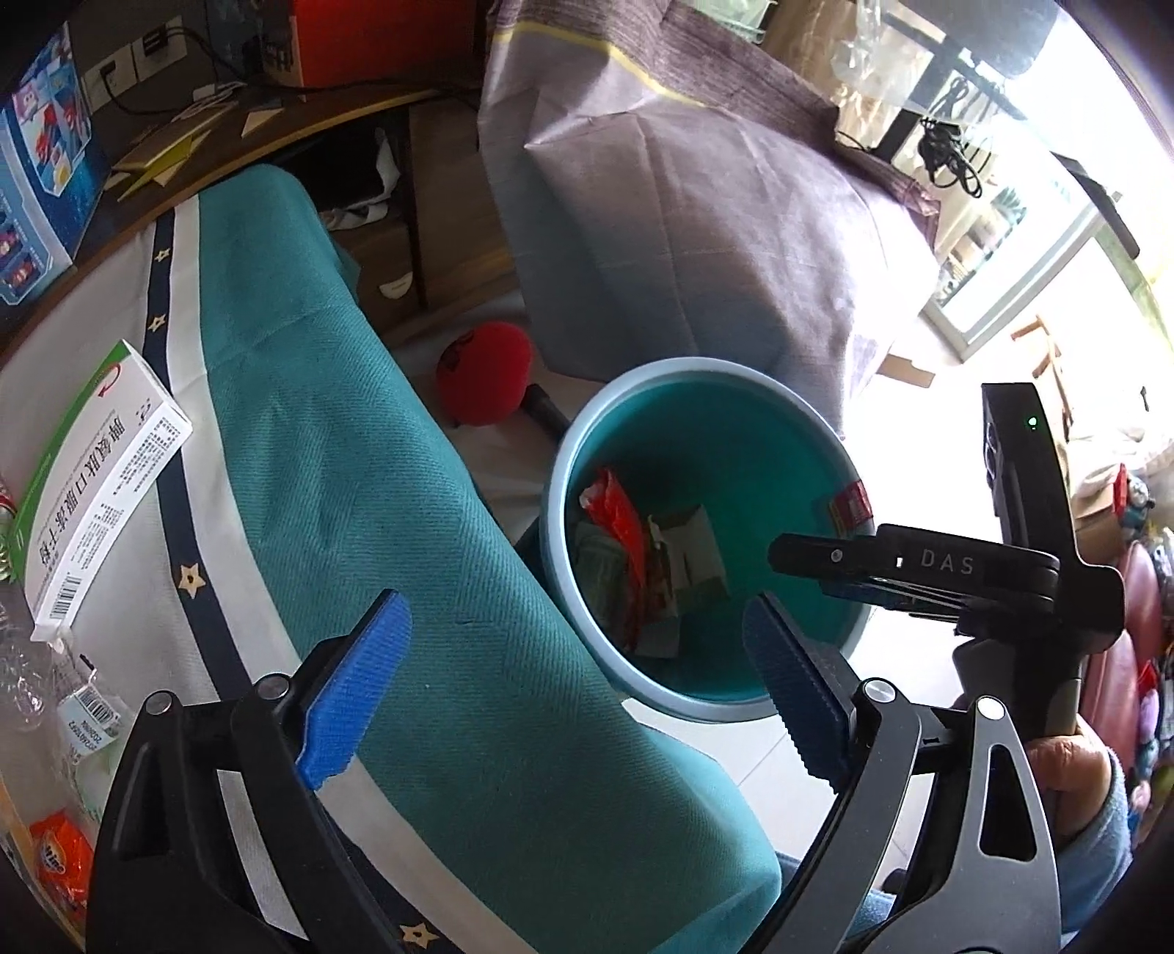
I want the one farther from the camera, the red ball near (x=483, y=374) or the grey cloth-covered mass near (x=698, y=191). the red ball
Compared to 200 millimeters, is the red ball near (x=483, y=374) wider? nope
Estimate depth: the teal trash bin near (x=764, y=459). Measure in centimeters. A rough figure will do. approx. 35 centimeters
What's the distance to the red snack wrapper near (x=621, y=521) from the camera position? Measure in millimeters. approx. 336 millimeters
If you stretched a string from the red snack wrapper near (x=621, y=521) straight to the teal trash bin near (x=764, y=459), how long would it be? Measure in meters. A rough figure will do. approx. 0.13 meters
